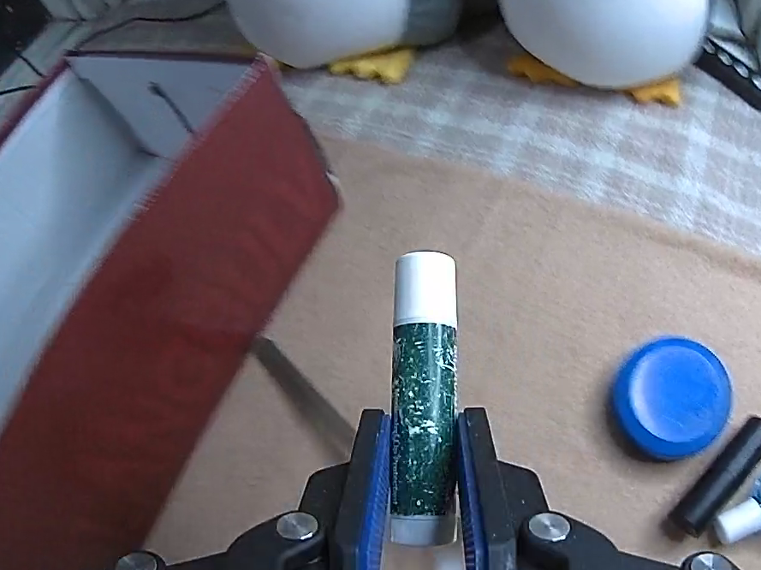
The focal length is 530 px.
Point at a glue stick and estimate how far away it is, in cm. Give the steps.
Position in the image: (422, 388)
Endpoints: (422, 546), (425, 251)
Size in pixels = sqrt((425 - 422)^2 + (546 - 251)^2) = 295 px
Actual size ≈ 7.1 cm
Depth = focal length * actual size / size in pixels = 530 * 7.1 / 295 = 12.8 cm
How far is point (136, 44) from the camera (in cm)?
44.2
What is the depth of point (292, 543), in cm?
7.4
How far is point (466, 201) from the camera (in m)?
0.26
